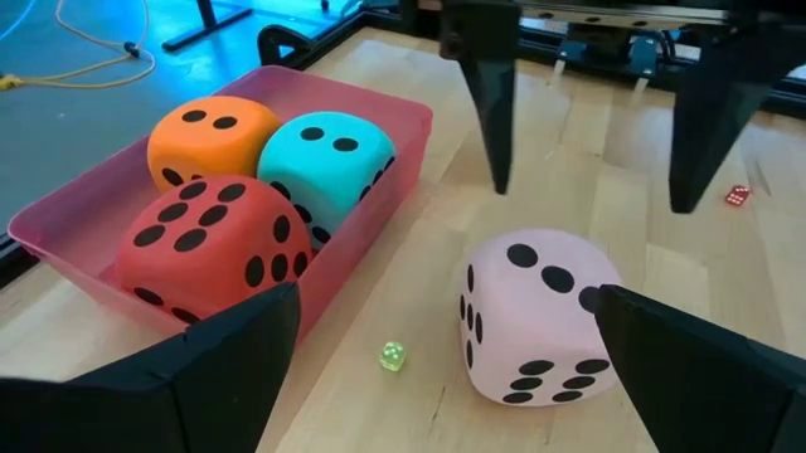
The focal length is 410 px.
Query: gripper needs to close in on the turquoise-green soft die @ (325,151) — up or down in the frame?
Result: Up
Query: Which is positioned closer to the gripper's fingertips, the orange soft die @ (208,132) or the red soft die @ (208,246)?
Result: The red soft die
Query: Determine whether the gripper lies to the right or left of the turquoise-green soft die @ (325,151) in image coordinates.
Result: Right
